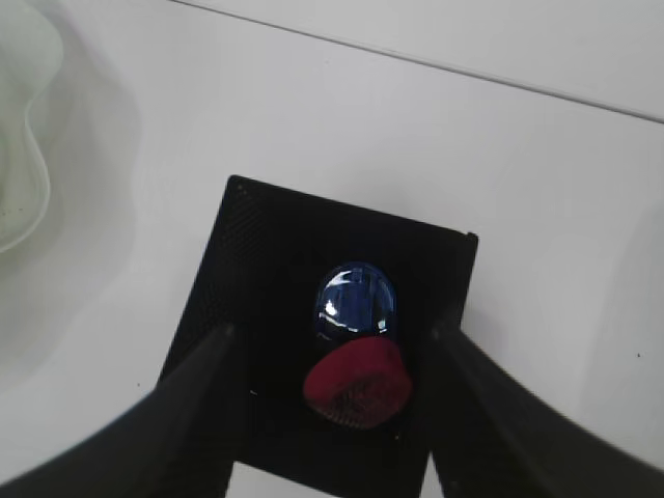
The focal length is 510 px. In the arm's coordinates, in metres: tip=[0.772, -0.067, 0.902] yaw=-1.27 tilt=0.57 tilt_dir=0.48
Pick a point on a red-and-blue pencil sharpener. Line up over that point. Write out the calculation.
Red-and-blue pencil sharpener: at (355, 360)
Going straight down, the gripper lands at: (330, 335)
Error right in the picture ≈ 0.007 m
Error up in the picture ≈ -0.005 m
Picture right, in the arm's axes = (cos(yaw), sin(yaw)) = (cos(-1.27), sin(-1.27)) = (0.296, -0.955)
Picture up, in the arm's axes = (-sin(yaw), cos(yaw)) = (0.955, 0.296)
Move = error right × picture right + error up × picture up = 0.007 × (0.296, -0.955) + (-0.005) × (0.955, 0.296) = (-0.003, -0.008) m
New position = tip + move = (0.772, -0.067) + (-0.003, -0.008) = (0.769, -0.075) m
Length of the move = √((-0.003)² + (-0.008)²) = 0.009 m
Lined up before moving (within 0.02 m)? 0.009 < 0.02, so yes
